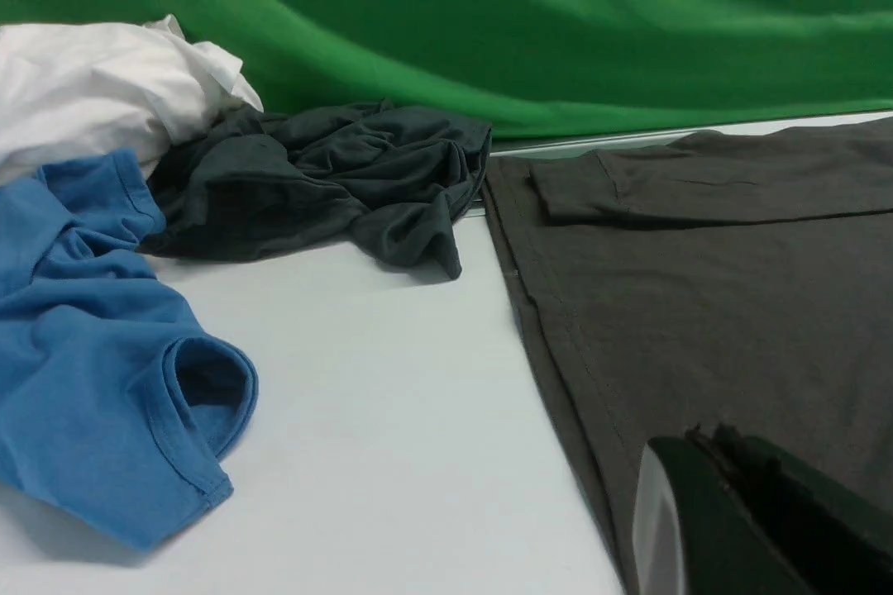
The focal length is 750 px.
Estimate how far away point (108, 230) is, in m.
0.46
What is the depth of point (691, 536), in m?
0.09
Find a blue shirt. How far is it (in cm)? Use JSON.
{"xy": [72, 364], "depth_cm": 34.8}
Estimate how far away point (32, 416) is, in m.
0.33
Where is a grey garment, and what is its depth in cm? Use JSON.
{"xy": [320, 182], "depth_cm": 50.5}
